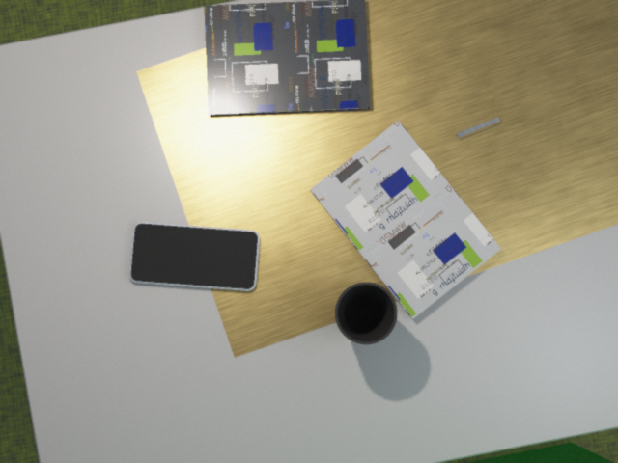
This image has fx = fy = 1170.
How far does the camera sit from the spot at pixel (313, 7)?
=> 4.4 ft
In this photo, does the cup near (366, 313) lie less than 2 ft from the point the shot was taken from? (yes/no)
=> No
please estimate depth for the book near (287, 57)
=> 4.4 ft
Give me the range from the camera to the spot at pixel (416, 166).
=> 4.4 ft
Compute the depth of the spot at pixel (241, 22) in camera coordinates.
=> 4.4 ft
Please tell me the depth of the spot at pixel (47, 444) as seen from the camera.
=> 4.4 ft
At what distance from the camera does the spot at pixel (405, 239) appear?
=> 4.4 ft
